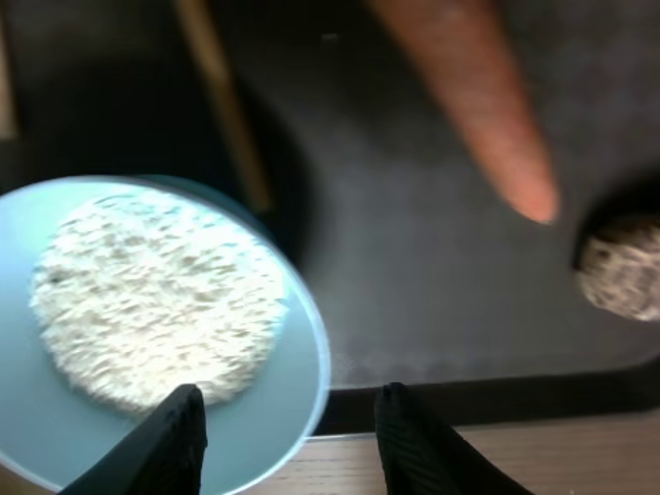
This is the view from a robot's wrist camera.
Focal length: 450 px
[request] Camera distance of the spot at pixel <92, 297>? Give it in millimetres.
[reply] Approximately 153 mm.
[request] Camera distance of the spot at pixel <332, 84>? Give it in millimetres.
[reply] Approximately 146 mm.
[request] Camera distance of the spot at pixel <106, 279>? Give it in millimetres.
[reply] Approximately 152 mm.
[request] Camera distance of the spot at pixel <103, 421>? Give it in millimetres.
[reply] Approximately 166 mm.
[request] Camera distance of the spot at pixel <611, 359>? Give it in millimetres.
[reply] Approximately 202 mm.
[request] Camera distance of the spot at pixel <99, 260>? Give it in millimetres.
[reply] Approximately 151 mm.
